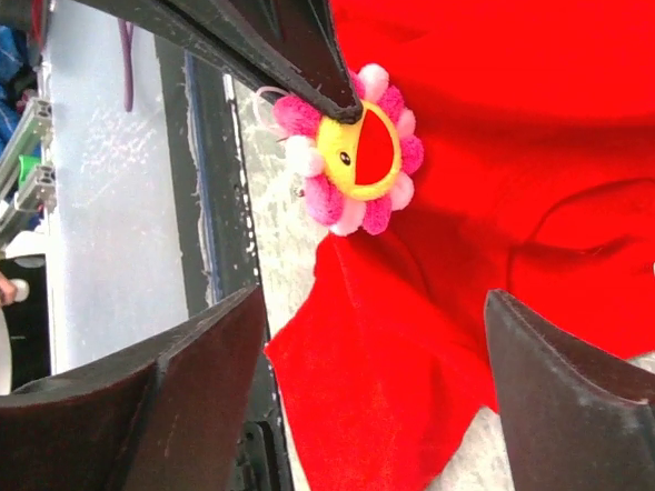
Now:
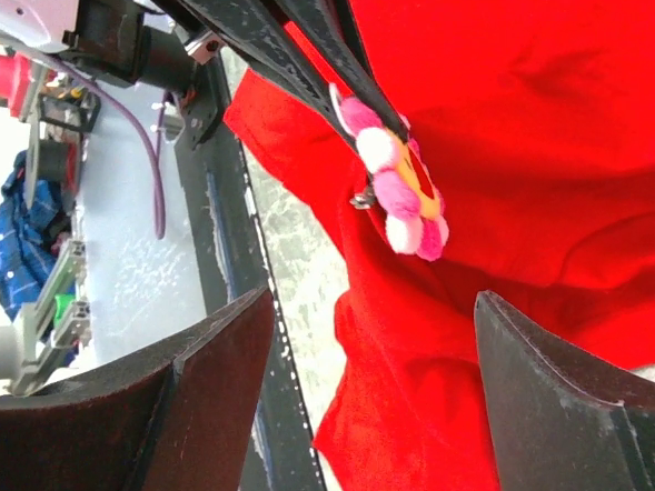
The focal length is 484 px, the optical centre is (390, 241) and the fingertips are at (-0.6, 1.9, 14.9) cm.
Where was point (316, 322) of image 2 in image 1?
[284, 222]
